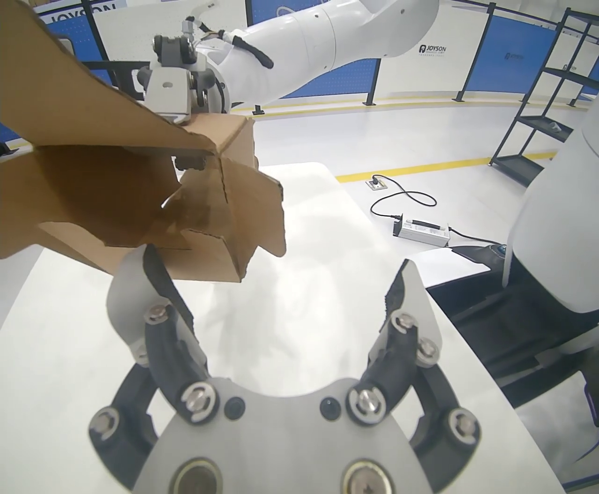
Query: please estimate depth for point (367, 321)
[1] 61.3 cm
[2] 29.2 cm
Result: 2
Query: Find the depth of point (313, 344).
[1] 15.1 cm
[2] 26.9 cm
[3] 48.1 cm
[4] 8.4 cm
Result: 2
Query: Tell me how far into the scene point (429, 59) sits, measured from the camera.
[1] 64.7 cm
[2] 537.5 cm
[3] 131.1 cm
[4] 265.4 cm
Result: 4
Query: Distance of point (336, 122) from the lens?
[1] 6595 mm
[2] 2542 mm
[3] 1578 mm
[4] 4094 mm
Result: 2
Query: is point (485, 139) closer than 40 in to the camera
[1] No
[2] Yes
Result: 1
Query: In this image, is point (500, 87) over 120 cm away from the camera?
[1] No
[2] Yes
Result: 2
